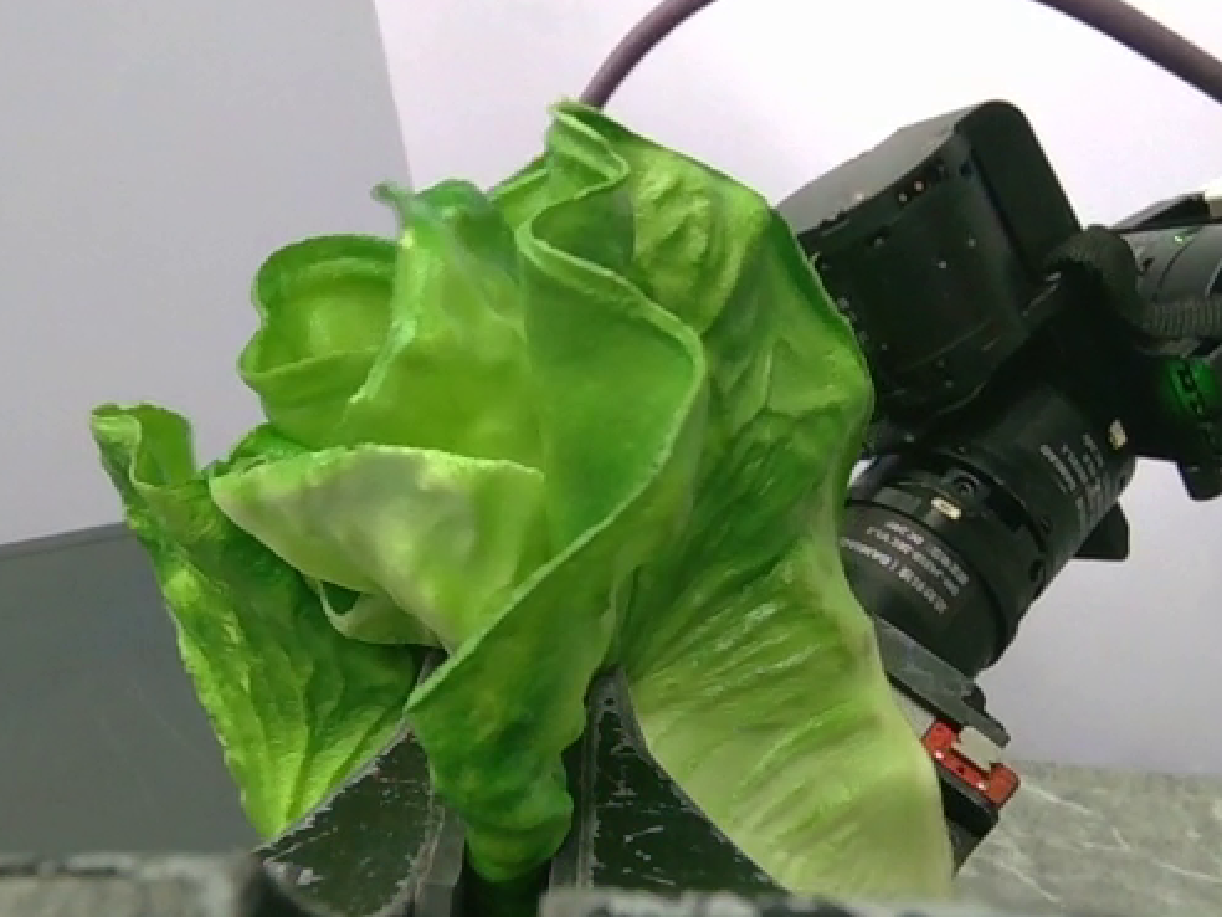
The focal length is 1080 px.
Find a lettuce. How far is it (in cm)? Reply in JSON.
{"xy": [530, 485], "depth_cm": 10.6}
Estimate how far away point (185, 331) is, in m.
0.766
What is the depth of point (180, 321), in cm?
76.1
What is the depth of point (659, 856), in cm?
8.1
